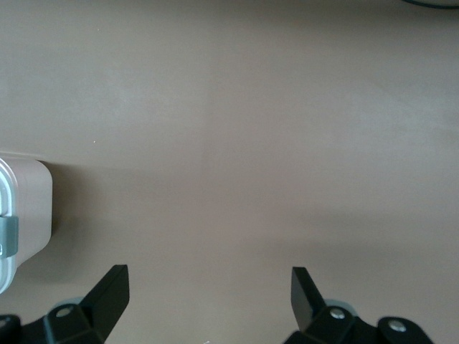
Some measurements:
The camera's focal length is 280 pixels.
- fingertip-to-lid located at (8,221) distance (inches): 16
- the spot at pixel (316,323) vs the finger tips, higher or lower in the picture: lower
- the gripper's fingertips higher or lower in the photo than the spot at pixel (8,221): lower
